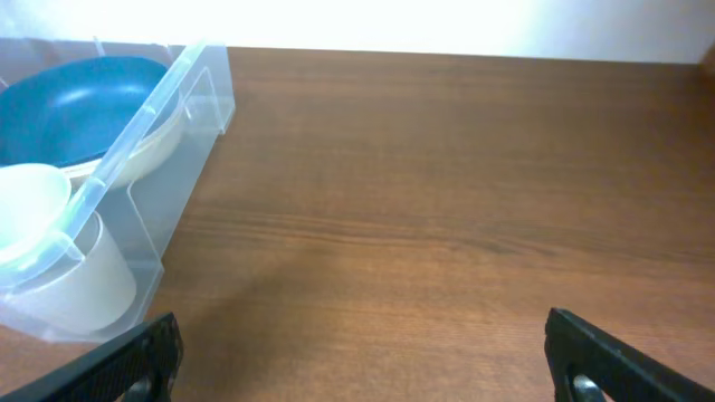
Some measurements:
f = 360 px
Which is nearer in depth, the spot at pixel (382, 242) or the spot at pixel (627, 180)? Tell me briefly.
The spot at pixel (382, 242) is closer.
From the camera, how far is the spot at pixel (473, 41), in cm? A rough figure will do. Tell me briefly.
Around 63 centimeters.
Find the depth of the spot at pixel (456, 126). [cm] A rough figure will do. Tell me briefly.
It's roughly 50 centimeters from the lens.
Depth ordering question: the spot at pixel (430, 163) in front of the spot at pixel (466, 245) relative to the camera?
no
